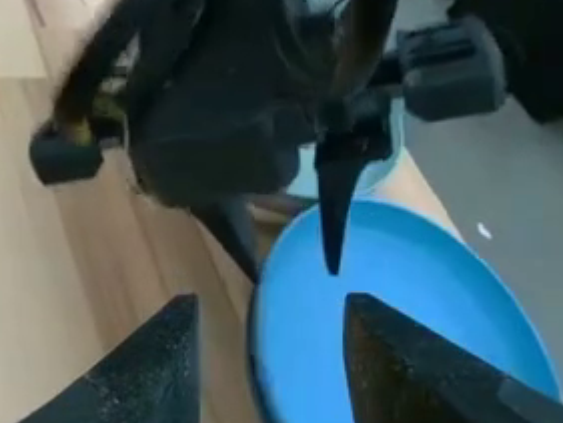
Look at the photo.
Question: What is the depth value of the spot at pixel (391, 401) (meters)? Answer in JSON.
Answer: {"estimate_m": 0.087}

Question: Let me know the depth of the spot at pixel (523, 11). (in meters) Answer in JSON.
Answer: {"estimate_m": 2.475}

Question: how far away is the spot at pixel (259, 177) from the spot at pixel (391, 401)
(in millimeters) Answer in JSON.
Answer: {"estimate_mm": 138}

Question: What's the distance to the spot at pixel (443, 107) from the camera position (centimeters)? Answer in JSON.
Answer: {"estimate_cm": 24.3}

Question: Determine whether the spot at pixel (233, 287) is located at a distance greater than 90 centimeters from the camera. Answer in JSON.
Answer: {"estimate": false}

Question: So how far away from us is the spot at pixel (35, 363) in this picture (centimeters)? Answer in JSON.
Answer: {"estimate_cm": 33.7}

